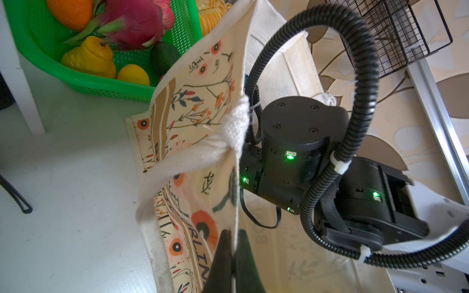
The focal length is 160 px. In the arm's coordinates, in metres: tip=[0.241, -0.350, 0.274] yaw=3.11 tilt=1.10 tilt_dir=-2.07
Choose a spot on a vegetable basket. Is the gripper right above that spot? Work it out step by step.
Vegetable basket: pixel (39, 34)
Going straight down, the gripper lands at: (210, 240)
Offset right in the picture ~ -0.173 m
Offset up in the picture ~ 0.233 m
Picture right, in the arm's axes = (cos(yaw), sin(yaw)) = (cos(3.11), sin(3.11)) = (-1.000, 0.032)
Picture up, in the arm's axes = (-sin(yaw), cos(yaw)) = (-0.032, -1.000)
Move = offset right * picture right + offset up * picture up = -0.173 * (-1.000, 0.032) + 0.233 * (-0.032, -1.000) = (0.166, -0.239) m
New position = tip + move = (0.241, -0.350) + (0.166, -0.239) = (0.407, -0.589) m
Length of the move = sqrt(0.166**2 + (-0.239)**2) = 0.291 m
Lined up (within 0.02 m)? 0.291 >= 0.02, so no
